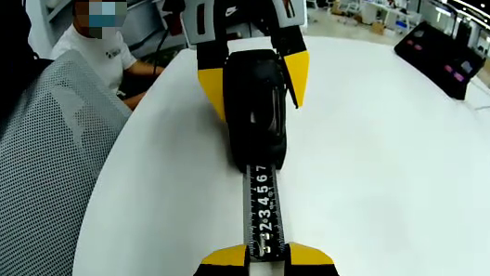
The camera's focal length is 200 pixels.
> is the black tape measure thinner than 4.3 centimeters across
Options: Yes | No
Yes
